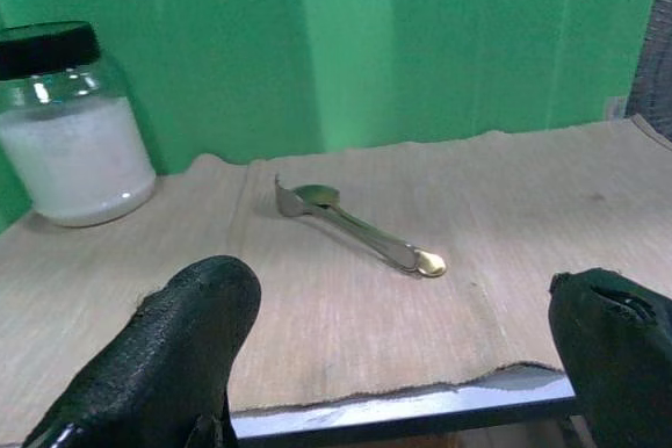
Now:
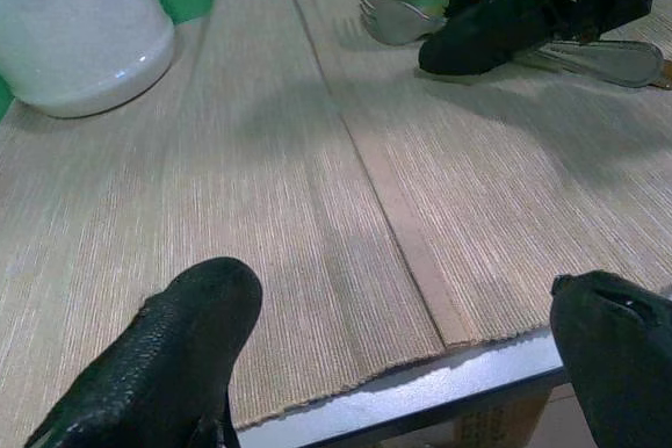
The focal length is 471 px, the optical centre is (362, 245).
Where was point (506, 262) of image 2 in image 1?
[260, 364]
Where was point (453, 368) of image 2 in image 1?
hidden
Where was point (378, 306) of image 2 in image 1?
hidden
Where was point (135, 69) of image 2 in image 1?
[116, 202]
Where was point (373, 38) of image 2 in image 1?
[276, 210]
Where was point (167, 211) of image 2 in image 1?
[86, 296]
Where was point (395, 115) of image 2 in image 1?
[258, 262]
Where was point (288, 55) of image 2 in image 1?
[219, 210]
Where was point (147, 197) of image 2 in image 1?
[80, 285]
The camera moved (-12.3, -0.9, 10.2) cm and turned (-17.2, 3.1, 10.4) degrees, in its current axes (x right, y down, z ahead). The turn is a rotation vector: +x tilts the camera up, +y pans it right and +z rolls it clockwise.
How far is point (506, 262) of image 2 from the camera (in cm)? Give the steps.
Same point in image 1: (260, 364)
Lens distortion: small
Without the rotation = (260, 364) rotated by (17.2, -3.1, -10.4) degrees = (247, 240)
Parallax in x = 247 - 506 = -259 px
Pixels from centre = 247 - 362 = -115 px
Depth = (focal length * move right - pixels from centre * move ahead) / parallax = (471 * (-12.3) - (-115) * 10.2) / (-259) = (-5793.3 - (-1173)) / (-259) = -4620.3 / (-259) = 17.8 cm
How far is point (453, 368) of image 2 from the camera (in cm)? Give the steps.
Same point in image 1: hidden, so can't triangulate
Depth ~ 15.7 cm
